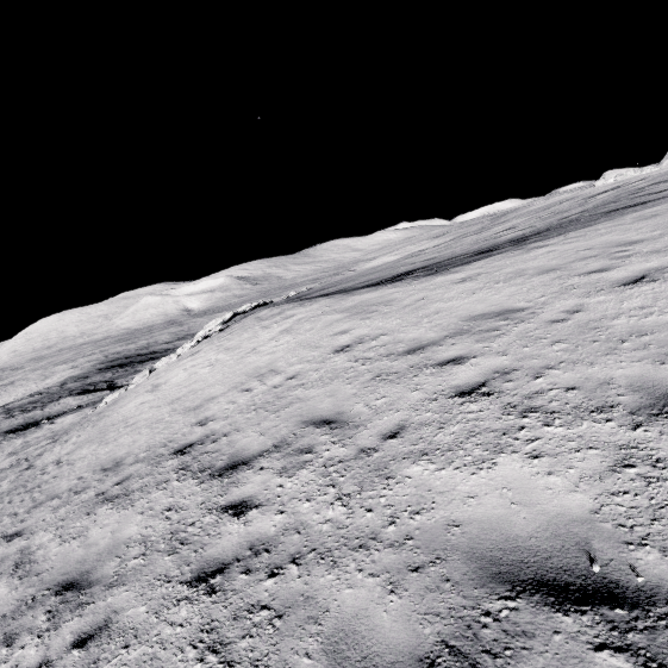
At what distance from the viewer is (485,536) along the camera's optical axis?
3.42 meters

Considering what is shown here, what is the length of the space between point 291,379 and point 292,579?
548 cm

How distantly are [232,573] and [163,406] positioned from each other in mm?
8571

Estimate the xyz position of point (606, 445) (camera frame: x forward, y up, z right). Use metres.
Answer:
(3.86, -1.11, 2.67)

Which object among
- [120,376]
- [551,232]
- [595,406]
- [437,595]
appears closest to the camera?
[437,595]

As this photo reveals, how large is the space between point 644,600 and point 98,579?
5716 millimetres

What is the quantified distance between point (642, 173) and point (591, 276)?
23.1 metres

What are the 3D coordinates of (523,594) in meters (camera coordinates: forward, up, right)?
(2.82, -1.90, 1.37)

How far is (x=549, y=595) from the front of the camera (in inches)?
108

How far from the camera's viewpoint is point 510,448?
4.31 meters

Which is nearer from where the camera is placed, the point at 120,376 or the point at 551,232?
the point at 551,232

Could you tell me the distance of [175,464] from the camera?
7.23 m

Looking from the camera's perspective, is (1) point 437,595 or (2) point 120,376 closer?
(1) point 437,595

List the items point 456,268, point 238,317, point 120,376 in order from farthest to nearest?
point 120,376, point 238,317, point 456,268

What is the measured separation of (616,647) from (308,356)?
789 cm

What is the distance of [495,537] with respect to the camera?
3.37 meters

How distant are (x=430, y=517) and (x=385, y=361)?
4163 mm

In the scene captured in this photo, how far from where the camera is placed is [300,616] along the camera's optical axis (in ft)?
10.7

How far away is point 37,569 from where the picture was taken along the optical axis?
5659mm

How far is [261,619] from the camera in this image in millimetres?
3353

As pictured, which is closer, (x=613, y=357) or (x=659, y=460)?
(x=659, y=460)

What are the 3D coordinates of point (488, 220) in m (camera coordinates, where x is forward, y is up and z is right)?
(30.45, 8.78, 11.99)

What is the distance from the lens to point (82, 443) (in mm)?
12331
